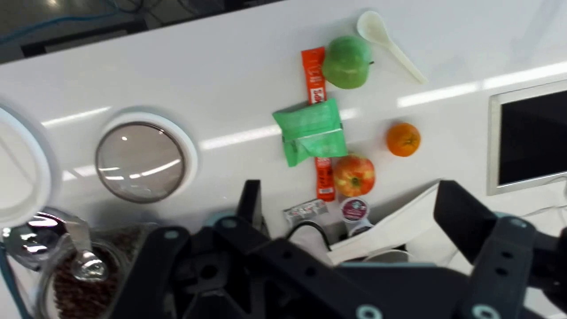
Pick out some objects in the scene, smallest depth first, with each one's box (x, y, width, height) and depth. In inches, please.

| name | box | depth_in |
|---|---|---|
| green apple | [322, 36, 50, 53] | 16.9 |
| metal scoop | [65, 216, 44, 66] | 18.1 |
| white plastic spoon | [357, 11, 70, 73] | 18.2 |
| red stick packet | [301, 47, 34, 155] | 18.6 |
| glass coffee bean jar | [34, 224, 123, 95] | 18.7 |
| green packet | [272, 99, 76, 68] | 19.4 |
| red apple | [334, 153, 41, 44] | 19.6 |
| orange fruit | [386, 123, 35, 34] | 19.8 |
| round glass lid | [96, 122, 90, 81] | 20.6 |
| coffee pod | [340, 197, 29, 27] | 20.8 |
| coffee pod | [348, 218, 25, 19] | 21.2 |

